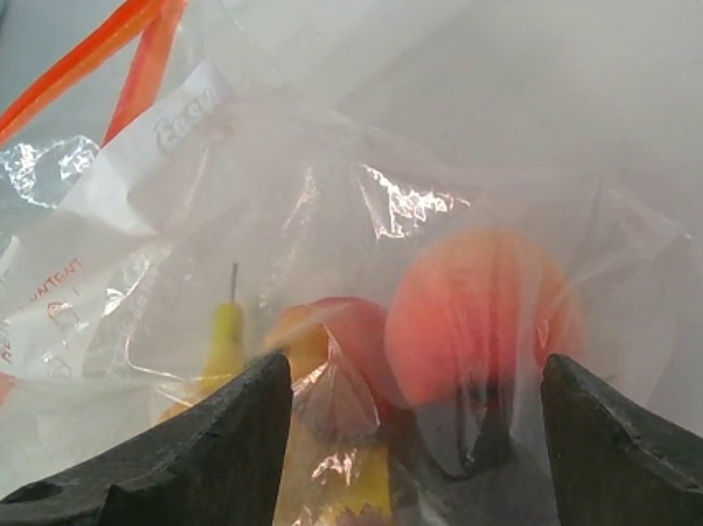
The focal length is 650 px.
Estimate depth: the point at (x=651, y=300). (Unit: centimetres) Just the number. 24.8
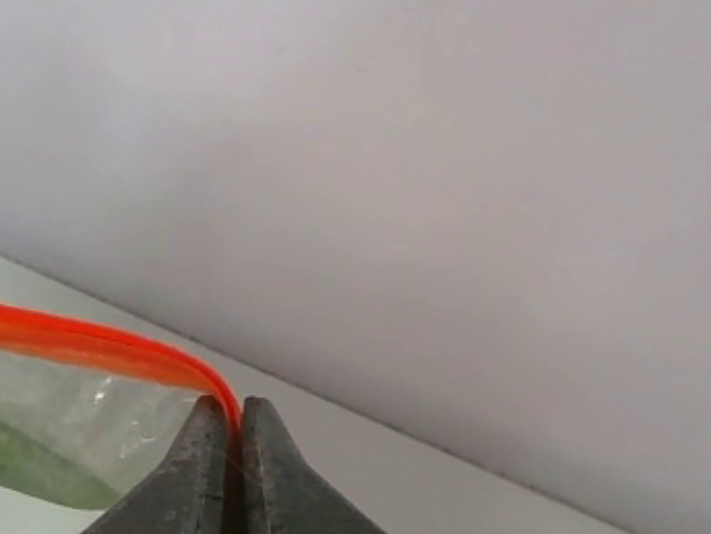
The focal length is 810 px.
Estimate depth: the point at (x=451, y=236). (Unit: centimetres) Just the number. 47.8
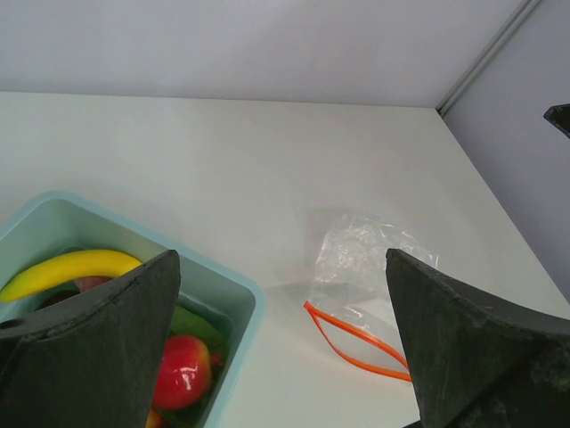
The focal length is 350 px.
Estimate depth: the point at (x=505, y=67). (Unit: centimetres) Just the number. 88.9
